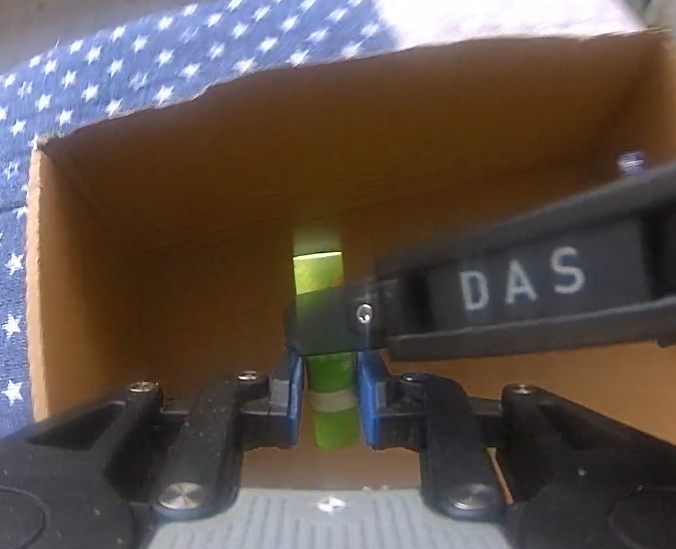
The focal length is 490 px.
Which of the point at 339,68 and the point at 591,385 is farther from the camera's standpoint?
the point at 591,385

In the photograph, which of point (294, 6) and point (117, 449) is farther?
point (294, 6)

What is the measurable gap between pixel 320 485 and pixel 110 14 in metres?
1.316

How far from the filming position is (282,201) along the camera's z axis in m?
0.257

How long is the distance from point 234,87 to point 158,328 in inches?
5.48

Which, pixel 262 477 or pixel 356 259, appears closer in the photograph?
pixel 262 477

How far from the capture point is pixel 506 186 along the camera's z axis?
291mm

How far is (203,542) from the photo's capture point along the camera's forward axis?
54 mm

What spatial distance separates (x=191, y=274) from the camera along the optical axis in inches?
10.42

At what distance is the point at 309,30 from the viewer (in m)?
0.348

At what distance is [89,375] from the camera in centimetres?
16.4

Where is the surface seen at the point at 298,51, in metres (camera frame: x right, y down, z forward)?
(-0.029, -0.165, 0.336)

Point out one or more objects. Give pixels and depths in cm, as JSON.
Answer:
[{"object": "open cardboard box", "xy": [207, 186], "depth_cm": 22.8}, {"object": "blue star-print cloth", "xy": [141, 67], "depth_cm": 32.3}]

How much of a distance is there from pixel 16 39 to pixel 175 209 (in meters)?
1.324

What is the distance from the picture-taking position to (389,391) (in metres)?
0.105

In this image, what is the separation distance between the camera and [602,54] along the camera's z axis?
0.210m

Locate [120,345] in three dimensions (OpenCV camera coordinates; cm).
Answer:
(-9.9, 3.4, 20.8)

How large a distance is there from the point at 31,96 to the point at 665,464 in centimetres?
41.9
